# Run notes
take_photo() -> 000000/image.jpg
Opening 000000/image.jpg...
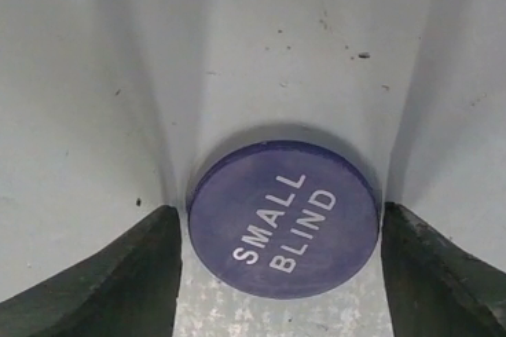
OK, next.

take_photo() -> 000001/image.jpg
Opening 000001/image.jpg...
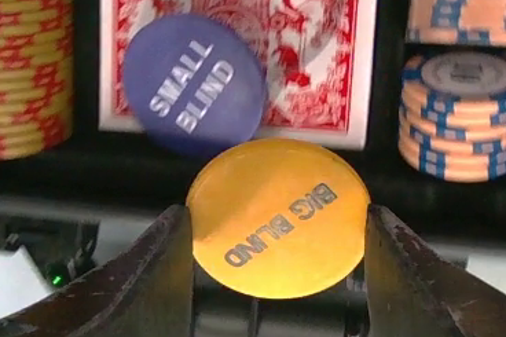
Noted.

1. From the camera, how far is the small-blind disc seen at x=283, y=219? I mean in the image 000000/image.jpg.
14.6 cm
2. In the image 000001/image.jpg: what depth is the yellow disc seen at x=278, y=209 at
14.4 cm
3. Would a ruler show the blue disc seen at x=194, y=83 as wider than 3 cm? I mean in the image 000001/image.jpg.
Yes
